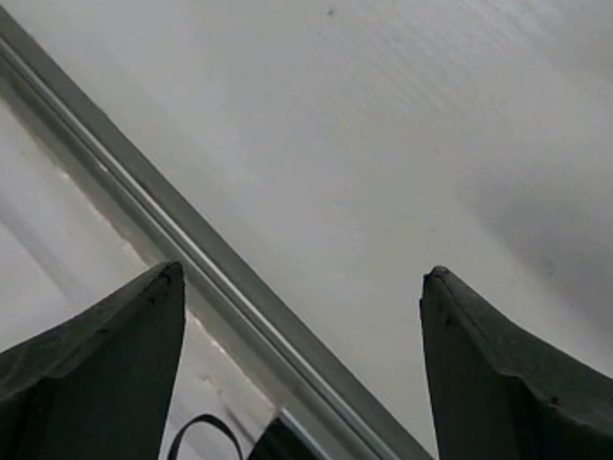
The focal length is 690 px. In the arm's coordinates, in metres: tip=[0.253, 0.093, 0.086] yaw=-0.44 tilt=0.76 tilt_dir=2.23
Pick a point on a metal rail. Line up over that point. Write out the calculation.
Metal rail: at (375, 457)
Spot straight below the gripper: (478, 152)
Error right in the image ~ -0.034 m
Error up in the image ~ -0.171 m
Image right, in the arm's axes = (cos(yaw), sin(yaw)) = (cos(-0.44), sin(-0.44)) = (0.905, -0.426)
Image up, in the arm's axes = (-sin(yaw), cos(yaw)) = (0.426, 0.905)
Move = error right * image right + error up * image up = -0.034 * (0.905, -0.426) + (-0.171) * (0.426, 0.905) = (-0.104, -0.140) m
Target = tip + move = (0.253, 0.093) + (-0.104, -0.140) = (0.149, -0.047) m
Length of the move = sqrt((-0.104)**2 + (-0.140)**2) = 0.174 m
Already lined up (within 0.02 m)? 0.174 >= 0.02, so no
